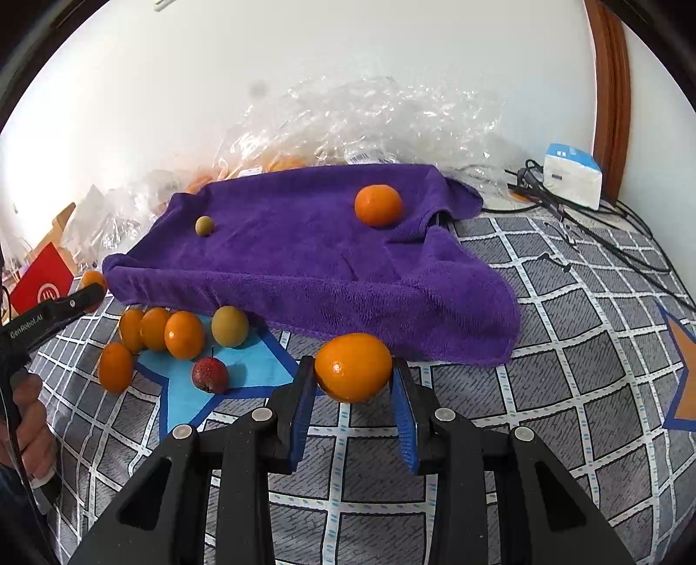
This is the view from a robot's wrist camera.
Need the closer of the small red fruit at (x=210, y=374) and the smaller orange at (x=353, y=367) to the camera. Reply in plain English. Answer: Should be the smaller orange.
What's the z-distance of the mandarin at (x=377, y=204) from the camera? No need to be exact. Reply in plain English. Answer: Estimated at 8 in.
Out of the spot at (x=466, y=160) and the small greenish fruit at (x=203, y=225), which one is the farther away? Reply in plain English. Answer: The spot at (x=466, y=160) is further away.
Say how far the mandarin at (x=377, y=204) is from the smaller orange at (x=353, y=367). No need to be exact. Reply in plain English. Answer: Looks like 6 in.
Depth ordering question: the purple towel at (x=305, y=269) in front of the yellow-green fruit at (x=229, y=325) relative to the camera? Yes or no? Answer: no
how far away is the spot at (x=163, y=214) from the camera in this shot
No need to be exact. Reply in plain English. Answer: Around 11 in.
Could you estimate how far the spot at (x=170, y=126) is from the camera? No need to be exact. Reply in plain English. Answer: About 15 in from the camera.
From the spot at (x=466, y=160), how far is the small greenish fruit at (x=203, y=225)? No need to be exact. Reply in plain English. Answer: Best guess: 14 in.
